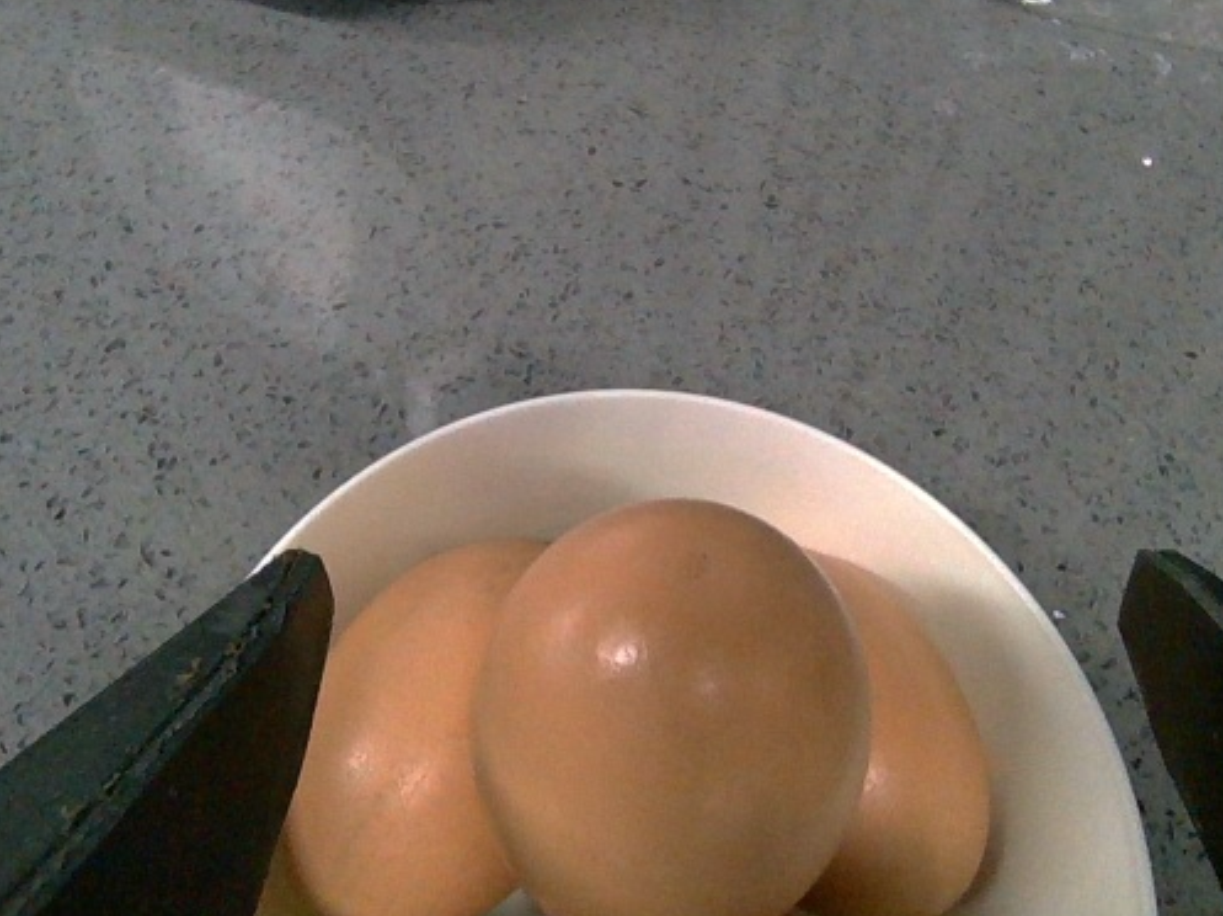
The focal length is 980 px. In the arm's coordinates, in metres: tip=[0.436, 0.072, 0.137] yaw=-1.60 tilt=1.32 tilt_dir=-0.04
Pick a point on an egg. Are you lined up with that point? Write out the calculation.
Egg: pixel (675, 717)
Going straight down, the gripper lands at: (703, 579)
Gap right in the picture ≈ -0.004 m
Gap up in the picture ≈ -0.016 m
Picture right, in the arm's axes = (cos(yaw), sin(yaw)) = (cos(-1.60), sin(-1.60)) = (-0.029, -1.000)
Picture up, in the arm's axes = (-sin(yaw), cos(yaw)) = (1.000, -0.029)
Move = gap right × picture right + gap up × picture up = -0.004 × (-0.029, -1.000) + (-0.016) × (1.000, -0.029) = (-0.016, 0.004) m
Goal = tip + move = (0.436, 0.072) + (-0.016, 0.004) = (0.420, 0.076) m
Length of the move = √((-0.016)² + 0.004²) = 0.016 m
Lined up (within 0.02 m)? 0.016 < 0.02, so yes
